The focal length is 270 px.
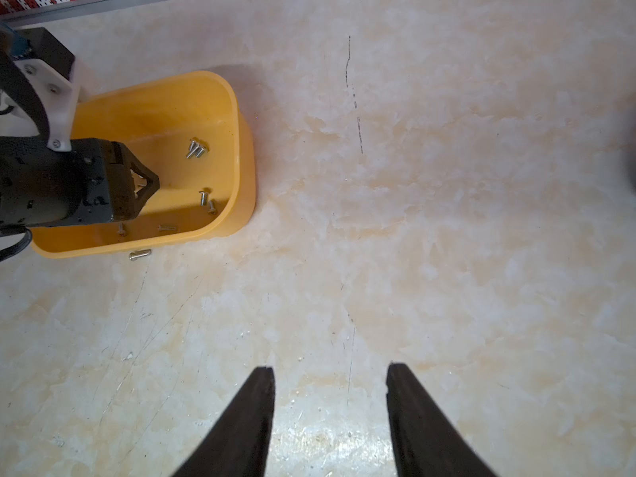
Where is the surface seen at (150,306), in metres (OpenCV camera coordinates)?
(-0.199, 0.075, 0.324)

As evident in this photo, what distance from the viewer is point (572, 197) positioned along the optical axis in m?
0.257

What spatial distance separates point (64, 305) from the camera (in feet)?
1.134

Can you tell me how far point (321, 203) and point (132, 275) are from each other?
0.808ft

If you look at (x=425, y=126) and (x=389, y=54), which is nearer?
(x=425, y=126)

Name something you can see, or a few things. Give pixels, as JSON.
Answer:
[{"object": "stray screw", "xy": [139, 255]}]

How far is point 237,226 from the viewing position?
29.4cm

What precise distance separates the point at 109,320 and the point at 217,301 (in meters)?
0.141

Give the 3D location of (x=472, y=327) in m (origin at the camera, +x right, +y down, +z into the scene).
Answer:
(0.151, 0.081, 0.256)

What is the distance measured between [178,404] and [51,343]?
0.613 ft

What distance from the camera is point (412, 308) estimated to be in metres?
0.269

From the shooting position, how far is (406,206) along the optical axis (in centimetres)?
28.5

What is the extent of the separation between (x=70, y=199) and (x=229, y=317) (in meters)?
0.172

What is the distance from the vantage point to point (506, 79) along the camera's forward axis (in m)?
0.286

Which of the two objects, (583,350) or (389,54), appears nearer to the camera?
(583,350)

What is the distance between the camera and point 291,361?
283 mm

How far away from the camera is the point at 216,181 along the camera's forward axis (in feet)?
1.080

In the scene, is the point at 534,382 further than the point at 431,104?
No
